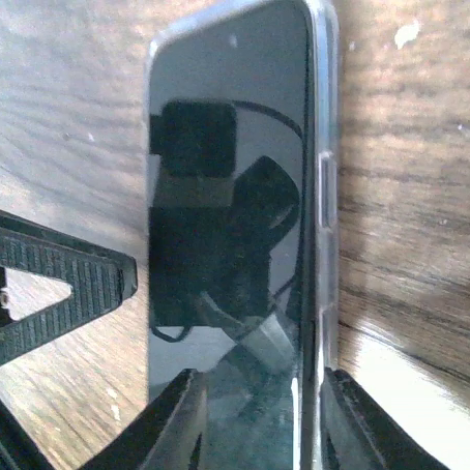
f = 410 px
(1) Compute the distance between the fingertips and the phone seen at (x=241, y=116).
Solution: About 0.077 meters.
